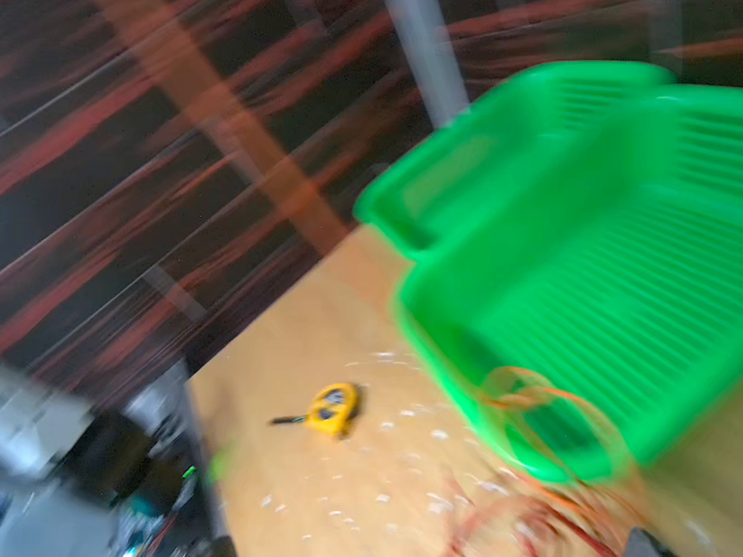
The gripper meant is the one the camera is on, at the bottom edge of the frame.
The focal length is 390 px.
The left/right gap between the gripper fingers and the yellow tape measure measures 0.104 meters to the left.
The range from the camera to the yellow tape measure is 0.457 meters.
